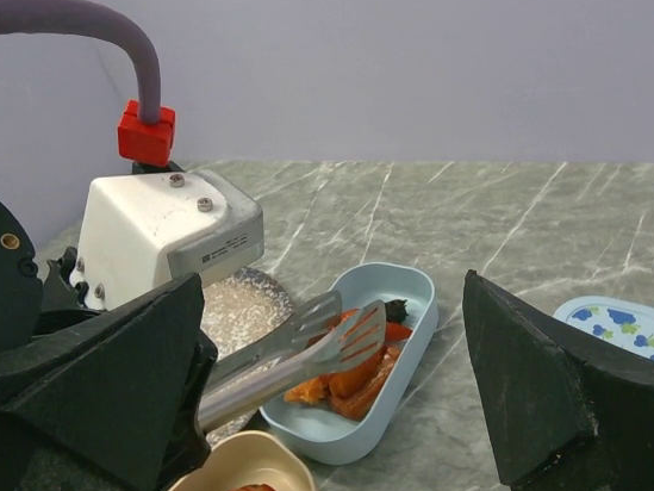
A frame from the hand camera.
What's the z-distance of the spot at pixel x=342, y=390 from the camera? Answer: The depth is 37.8 centimeters.
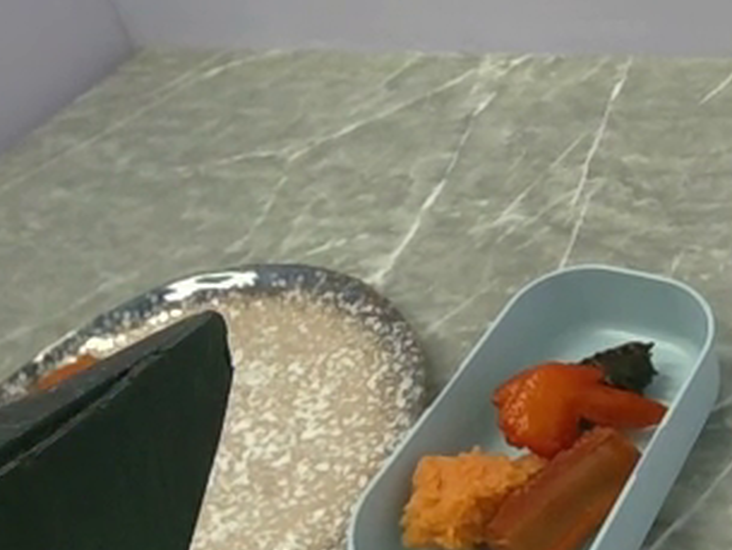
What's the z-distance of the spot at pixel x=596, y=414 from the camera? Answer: The depth is 39.6 centimeters.
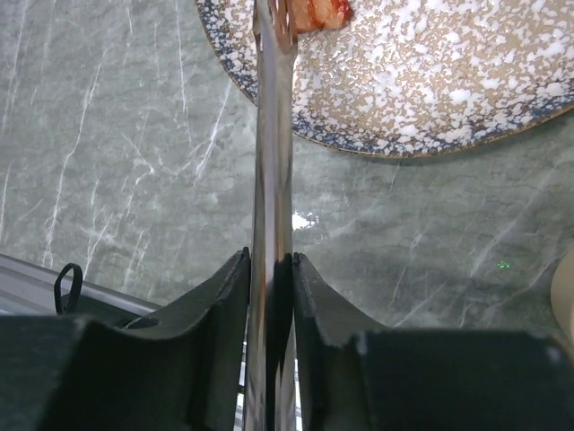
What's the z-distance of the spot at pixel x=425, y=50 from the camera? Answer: The depth is 19.2 centimeters.
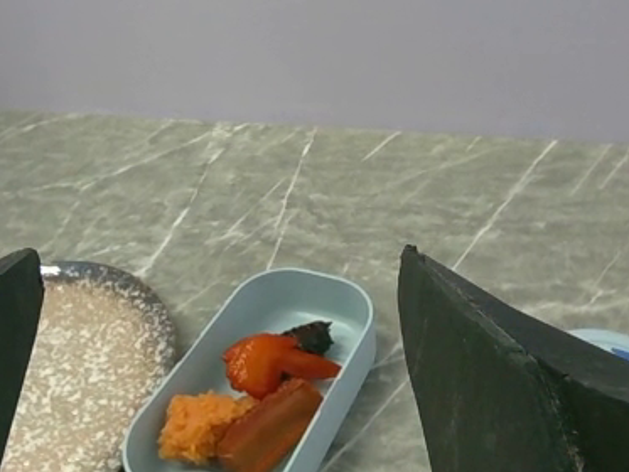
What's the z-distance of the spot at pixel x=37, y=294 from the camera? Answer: The depth is 14.4 centimeters.
